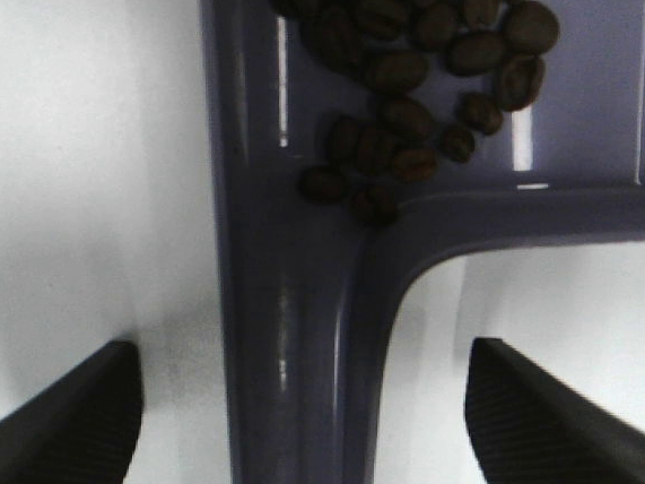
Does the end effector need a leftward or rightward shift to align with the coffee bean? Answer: Pretty sure it's right.
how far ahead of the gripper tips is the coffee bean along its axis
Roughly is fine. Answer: Around 2 cm to go.
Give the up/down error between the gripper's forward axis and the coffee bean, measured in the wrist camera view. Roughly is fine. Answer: Around 6 cm up, I think.
